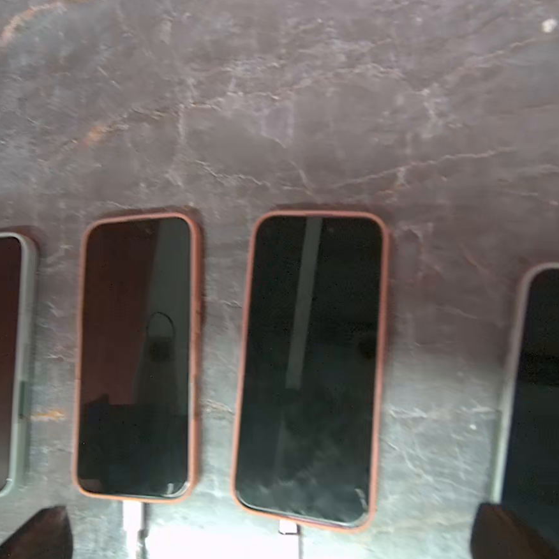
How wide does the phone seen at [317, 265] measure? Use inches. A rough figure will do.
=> 3
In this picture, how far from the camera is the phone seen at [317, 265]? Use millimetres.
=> 234
